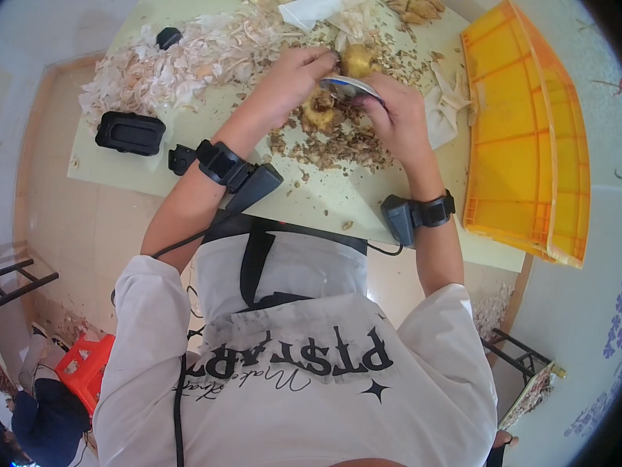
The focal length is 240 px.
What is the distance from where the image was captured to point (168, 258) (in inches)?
9.70

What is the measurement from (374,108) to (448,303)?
257mm

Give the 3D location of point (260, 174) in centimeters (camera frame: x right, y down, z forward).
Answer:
(-5.3, -6.3, 24.7)

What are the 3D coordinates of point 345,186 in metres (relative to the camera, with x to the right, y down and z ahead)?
(0.047, -0.063, 0.314)

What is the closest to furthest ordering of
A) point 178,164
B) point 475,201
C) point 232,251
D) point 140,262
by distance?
point 140,262 < point 178,164 < point 475,201 < point 232,251

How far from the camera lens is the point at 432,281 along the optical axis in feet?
1.06

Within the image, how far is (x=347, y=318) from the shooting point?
13.38 inches

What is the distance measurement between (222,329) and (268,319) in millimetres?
88

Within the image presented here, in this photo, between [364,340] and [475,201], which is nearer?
[364,340]

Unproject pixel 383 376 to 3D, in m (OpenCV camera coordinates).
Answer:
(0.086, 0.162, 0.228)

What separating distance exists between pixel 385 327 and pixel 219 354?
0.21 metres

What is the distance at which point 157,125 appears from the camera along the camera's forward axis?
241mm

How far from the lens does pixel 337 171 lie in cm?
30.9

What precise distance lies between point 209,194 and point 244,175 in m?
0.04

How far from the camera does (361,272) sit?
468mm

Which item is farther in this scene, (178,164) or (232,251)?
(232,251)

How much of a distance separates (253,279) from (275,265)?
0.05 meters

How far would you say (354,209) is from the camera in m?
0.32

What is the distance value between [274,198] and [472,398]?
32.9cm

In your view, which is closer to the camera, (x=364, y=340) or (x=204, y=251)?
(x=364, y=340)

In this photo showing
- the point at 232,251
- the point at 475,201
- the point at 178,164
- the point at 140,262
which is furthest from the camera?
the point at 232,251

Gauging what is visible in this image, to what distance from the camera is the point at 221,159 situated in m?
0.21

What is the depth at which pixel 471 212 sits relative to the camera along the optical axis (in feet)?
1.13
